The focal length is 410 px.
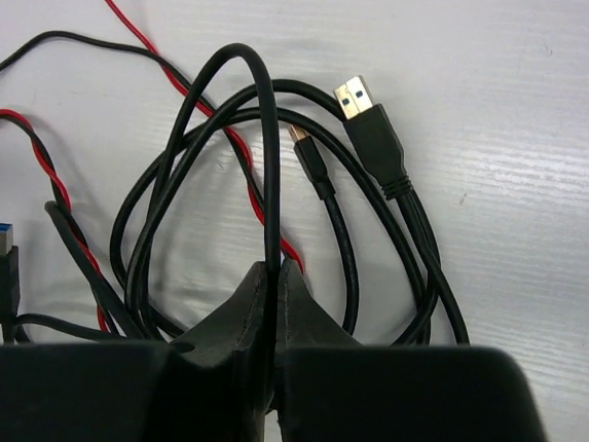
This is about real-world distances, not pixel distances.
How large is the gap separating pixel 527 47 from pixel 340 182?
9.1 cm

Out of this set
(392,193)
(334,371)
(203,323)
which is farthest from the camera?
(392,193)

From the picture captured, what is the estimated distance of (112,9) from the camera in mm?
201

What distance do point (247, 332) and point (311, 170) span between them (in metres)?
0.103

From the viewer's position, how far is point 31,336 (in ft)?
0.747

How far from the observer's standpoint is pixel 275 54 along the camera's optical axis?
184 millimetres

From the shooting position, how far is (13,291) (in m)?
0.204

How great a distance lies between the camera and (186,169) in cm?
17.7

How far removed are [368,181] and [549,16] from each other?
9.4 centimetres

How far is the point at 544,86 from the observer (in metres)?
0.160

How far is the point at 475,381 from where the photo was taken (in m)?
0.032

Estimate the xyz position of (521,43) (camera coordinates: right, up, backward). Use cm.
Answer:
(9.1, 7.1, -16.1)

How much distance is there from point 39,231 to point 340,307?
0.170 meters

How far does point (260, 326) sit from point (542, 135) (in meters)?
0.141

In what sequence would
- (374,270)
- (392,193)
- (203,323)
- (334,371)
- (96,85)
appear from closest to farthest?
(334,371) < (203,323) < (392,193) < (374,270) < (96,85)

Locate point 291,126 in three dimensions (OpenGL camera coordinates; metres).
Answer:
(-0.001, 0.042, -0.181)

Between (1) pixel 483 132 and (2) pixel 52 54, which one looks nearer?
(1) pixel 483 132

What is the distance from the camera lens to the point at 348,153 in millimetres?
174

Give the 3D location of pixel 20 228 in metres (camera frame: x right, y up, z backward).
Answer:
(-0.155, -0.004, -0.226)

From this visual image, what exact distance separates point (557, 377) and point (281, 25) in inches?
7.55

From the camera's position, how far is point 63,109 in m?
0.213

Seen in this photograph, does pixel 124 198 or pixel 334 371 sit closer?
pixel 334 371

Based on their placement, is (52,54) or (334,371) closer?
(334,371)
